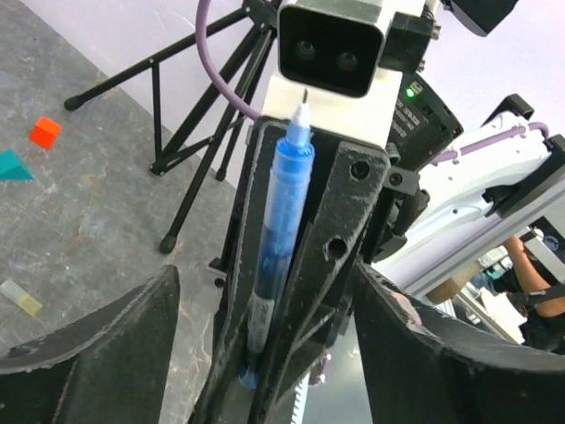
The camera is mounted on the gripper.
Which way should a wrist camera swing, right or left, to re-center its view from the teal block at [3, 166] to the blue pen at [295, 152]? right
If x increases rightward in the image, is the image x of the blue pen at [295, 152] minus the image x of the teal block at [3, 166] negative or positive? positive
